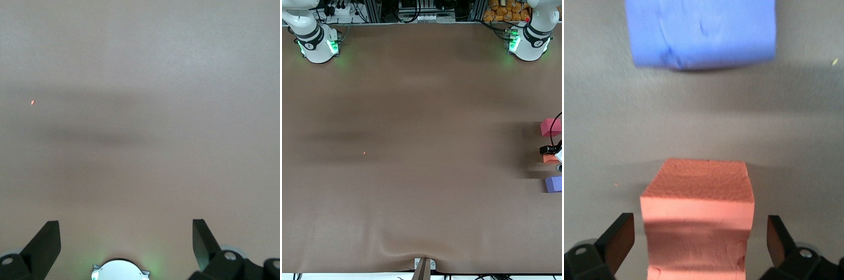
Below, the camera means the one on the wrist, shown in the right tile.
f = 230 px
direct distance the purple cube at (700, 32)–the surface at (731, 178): 0.085 m.
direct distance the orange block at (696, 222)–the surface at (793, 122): 0.096 m.
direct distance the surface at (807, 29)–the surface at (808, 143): 0.077 m.
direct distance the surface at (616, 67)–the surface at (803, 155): 0.147 m.
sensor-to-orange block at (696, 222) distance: 0.117 m.
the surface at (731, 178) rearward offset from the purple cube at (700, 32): 0.047 m.
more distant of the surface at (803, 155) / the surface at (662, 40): The surface at (803, 155).
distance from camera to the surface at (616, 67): 0.158 m.
